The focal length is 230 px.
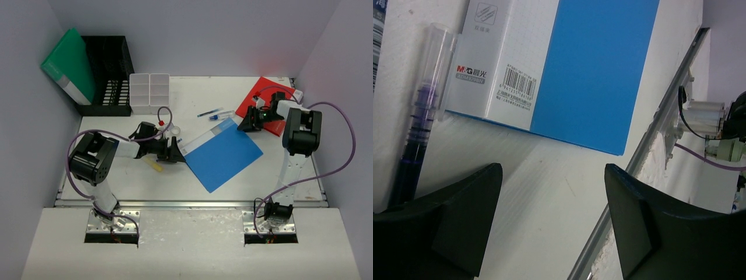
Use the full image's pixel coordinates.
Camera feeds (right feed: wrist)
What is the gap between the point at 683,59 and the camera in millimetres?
474

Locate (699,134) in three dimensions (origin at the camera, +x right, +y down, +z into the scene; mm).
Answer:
(278, -17, 452)

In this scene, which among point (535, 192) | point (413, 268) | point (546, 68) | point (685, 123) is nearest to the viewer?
point (413, 268)

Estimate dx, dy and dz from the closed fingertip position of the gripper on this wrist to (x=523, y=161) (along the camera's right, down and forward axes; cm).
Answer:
(-2.2, -0.2, 2.0)

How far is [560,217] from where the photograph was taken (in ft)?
0.721

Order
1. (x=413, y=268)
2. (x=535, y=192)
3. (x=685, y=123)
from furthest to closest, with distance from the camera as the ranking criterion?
(x=685, y=123) → (x=535, y=192) → (x=413, y=268)

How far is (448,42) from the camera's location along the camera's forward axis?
0.115 m

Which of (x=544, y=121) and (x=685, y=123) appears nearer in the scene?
(x=544, y=121)

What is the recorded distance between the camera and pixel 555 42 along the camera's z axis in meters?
0.151

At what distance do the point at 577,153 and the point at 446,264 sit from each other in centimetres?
15.6

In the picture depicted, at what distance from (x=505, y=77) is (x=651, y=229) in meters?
0.100

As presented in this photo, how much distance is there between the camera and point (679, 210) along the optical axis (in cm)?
7.1

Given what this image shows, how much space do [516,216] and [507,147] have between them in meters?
0.056

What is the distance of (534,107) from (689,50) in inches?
19.78

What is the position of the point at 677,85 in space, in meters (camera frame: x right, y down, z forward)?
(0.231, -0.114, 0.449)

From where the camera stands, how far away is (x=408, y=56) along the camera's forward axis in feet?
0.339

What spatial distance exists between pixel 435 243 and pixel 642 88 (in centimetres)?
31.2

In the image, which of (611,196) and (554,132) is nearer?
(611,196)

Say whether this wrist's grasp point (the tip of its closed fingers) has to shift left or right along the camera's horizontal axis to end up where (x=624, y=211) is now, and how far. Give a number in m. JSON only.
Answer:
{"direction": "right", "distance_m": 0.035}

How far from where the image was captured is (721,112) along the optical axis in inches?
16.15

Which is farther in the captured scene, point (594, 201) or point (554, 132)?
point (594, 201)

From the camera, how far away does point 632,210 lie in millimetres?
93

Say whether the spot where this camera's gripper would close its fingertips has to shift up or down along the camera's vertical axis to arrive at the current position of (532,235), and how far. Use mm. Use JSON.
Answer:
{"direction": "down", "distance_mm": 62}

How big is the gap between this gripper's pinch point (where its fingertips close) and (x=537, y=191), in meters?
0.046

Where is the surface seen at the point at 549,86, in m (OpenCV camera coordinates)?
(-0.008, -0.038, 0.154)

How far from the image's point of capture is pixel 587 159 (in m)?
0.239

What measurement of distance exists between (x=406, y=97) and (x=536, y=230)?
141 millimetres
